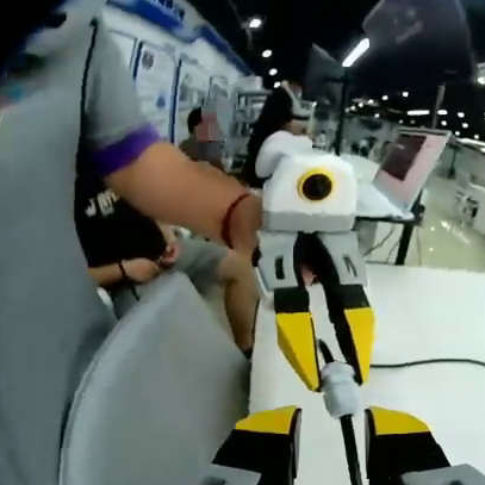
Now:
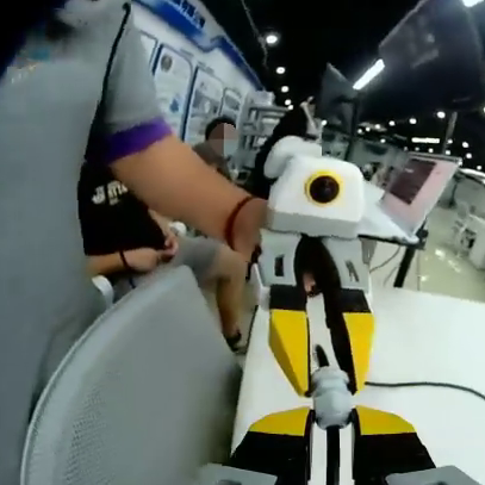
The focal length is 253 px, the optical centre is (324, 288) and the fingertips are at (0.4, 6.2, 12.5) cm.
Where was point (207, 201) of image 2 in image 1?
[201, 206]
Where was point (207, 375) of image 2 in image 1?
[218, 377]
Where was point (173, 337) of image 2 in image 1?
[180, 346]
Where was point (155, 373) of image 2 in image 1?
[167, 382]
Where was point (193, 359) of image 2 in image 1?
[201, 364]
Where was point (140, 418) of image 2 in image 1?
[157, 425]
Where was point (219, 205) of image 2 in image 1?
[213, 209]
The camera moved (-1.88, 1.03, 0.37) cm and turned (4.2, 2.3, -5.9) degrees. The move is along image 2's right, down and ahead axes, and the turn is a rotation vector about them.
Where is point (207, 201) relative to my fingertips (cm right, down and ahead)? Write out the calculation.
Match in image 1: (201, 206)
Lens distortion: too large to triangulate
Depth by eye ≈ 27.0 cm
Right of the camera ≈ -14.1 cm
Down from the camera ≈ -10.4 cm
Offset = (right, down, depth) − fingertips = (-14.1, -10.4, 27.0) − (0.4, 6.2, 12.5) = (-14.5, -16.6, 14.5) cm
Would closing now pinch that exact spot? no
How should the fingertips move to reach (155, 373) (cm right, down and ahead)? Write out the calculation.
Match in image 1: (167, 382)
Lens distortion: too large to triangulate
Depth by eye ≈ 20.0 cm
Right of the camera ≈ -16.8 cm
Down from the camera ≈ 8.5 cm
Offset = (right, down, depth) − fingertips = (-16.8, 8.5, 20.0) − (0.4, 6.2, 12.5) = (-17.2, 2.3, 7.5) cm
Would closing now pinch that exact spot? no
